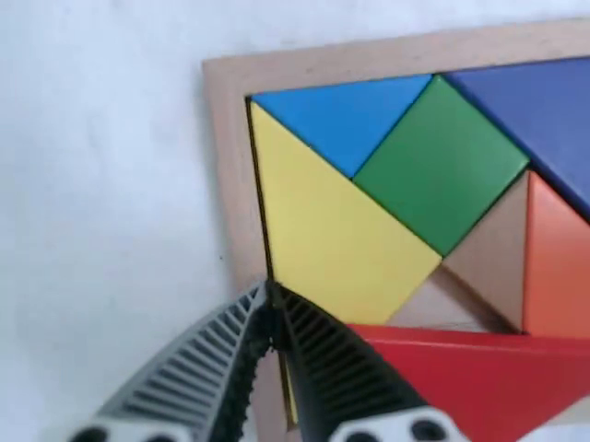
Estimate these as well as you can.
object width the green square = 3.3 cm
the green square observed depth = 11.0 cm
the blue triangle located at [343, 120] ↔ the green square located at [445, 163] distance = 2.9 cm
